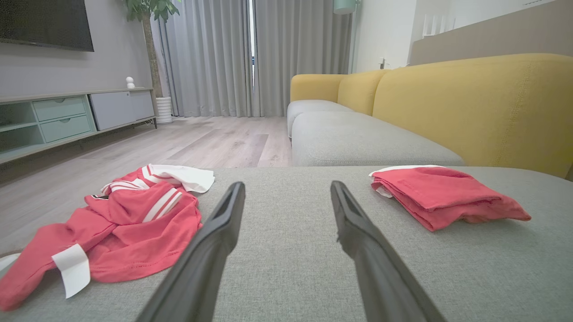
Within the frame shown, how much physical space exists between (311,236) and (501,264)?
21.6cm

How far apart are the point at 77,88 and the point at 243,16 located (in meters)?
2.410

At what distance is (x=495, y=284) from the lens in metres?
0.214

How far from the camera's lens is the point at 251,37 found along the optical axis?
337.2 cm

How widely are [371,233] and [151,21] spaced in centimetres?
421.4

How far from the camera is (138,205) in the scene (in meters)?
0.279

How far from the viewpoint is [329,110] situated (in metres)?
1.697

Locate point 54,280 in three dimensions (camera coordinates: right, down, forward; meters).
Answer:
(-0.247, 0.118, 0.218)

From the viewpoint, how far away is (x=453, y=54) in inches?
49.61

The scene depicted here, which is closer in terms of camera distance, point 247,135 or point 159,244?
point 159,244

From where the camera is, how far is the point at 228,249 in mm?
81

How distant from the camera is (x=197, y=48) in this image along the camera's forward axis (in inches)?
134.33

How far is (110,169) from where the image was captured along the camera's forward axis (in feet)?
4.956

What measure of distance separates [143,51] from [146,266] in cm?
371.0

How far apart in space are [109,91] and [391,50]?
2663 millimetres

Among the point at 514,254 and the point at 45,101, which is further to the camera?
the point at 45,101

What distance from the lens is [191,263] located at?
62 millimetres

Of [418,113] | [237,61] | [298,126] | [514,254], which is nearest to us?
[514,254]

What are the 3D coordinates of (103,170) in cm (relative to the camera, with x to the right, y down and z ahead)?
(-126.6, 0.1, 147.9)

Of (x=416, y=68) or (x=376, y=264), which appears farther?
(x=416, y=68)

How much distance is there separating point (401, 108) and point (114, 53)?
3071 mm

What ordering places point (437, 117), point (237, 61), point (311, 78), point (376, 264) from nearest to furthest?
point (376, 264) < point (437, 117) < point (311, 78) < point (237, 61)

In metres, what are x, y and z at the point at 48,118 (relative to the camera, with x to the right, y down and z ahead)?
(-1.685, -0.370, 1.461)
